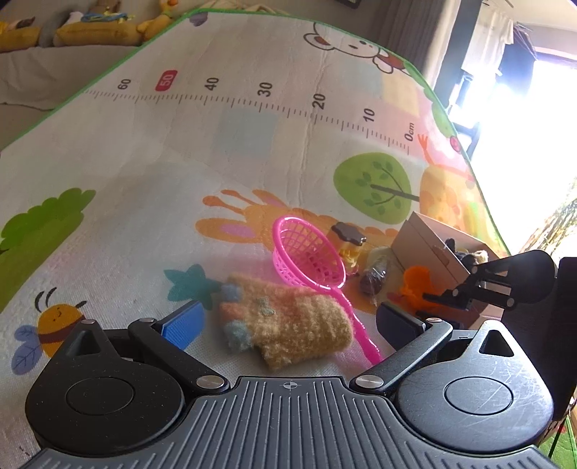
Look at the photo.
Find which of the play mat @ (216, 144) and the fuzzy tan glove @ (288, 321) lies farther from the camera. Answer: play mat
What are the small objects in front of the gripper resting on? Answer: They are resting on a light-coloured mat printed with cartoon pictures.
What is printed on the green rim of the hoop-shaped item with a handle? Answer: The hoop-shaped item with a handle is pink, not green, and no print is visible on its rim.
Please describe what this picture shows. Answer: The picture shows a black gripper in front of several small objects lying on a colourful printed mat, with another black device at the right and bright light coming from a window behind it.
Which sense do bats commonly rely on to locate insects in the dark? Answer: Many bats rely on hearing, using echolocation to find insects.
